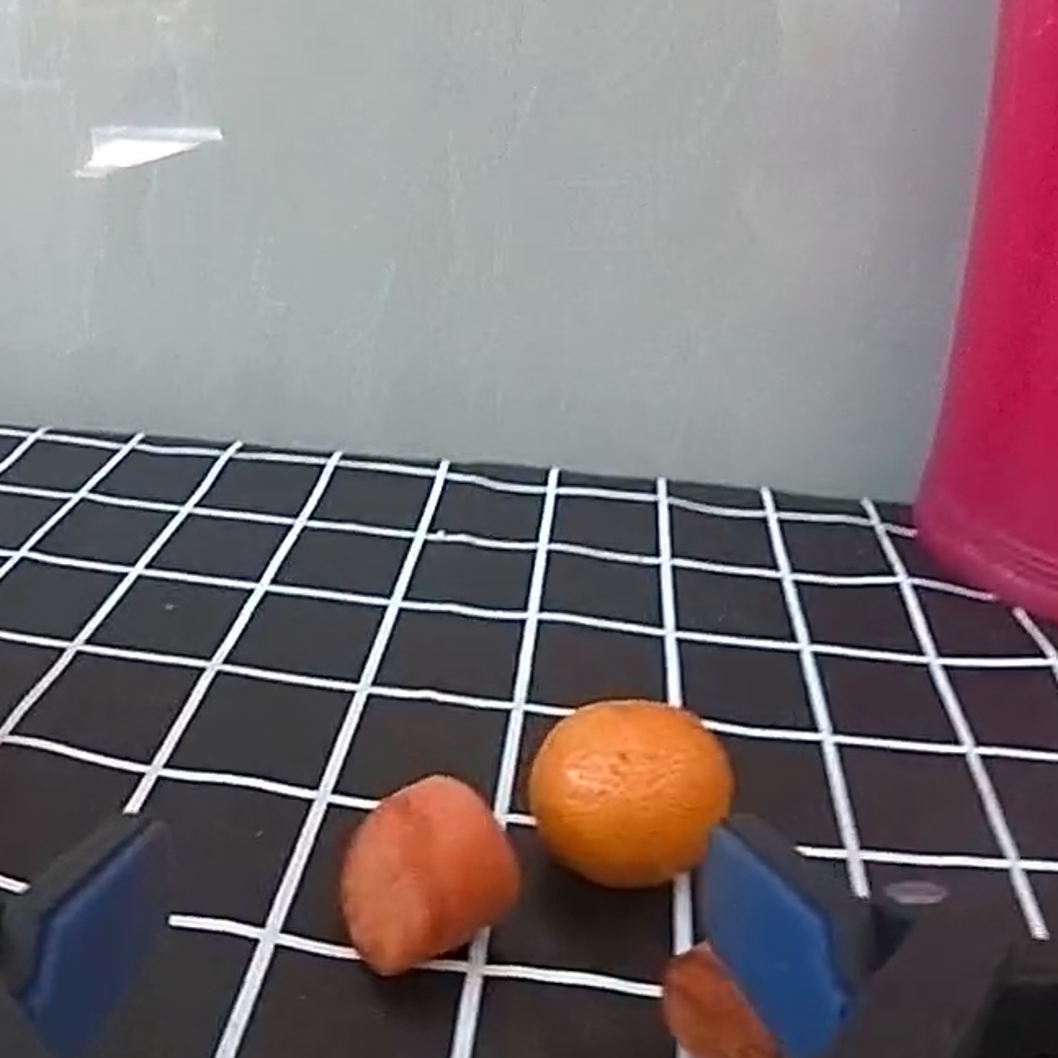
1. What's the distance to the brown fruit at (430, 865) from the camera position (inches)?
8.2 inches.
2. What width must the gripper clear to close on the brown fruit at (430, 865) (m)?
0.033 metres.
